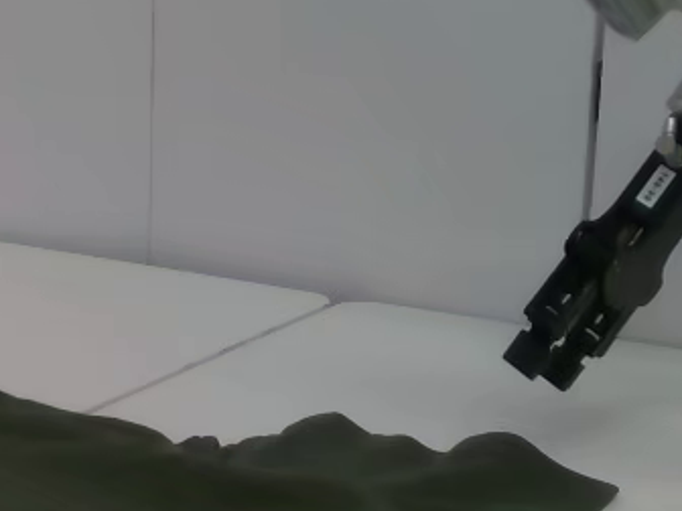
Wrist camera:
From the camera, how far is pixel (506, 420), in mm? 695 mm
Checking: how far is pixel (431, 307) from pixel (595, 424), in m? 0.247 m
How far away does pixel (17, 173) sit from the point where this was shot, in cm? 106.7 cm
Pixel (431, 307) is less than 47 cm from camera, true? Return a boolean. false
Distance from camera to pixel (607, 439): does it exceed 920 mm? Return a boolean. false
